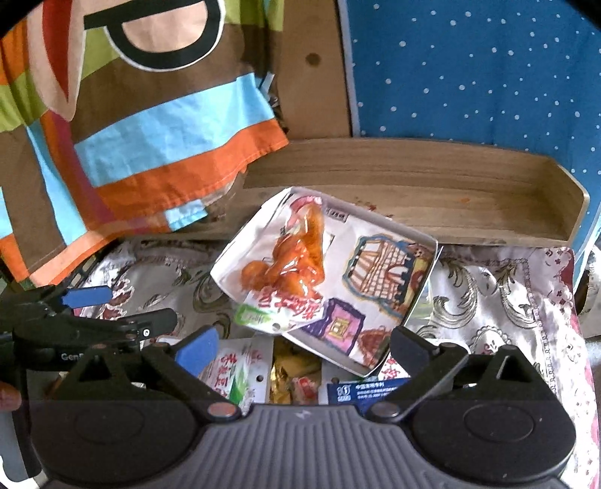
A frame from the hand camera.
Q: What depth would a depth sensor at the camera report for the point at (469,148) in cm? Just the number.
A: 30.1
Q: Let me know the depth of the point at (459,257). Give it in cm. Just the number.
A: 33.5
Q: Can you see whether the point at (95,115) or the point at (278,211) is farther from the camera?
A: point at (278,211)
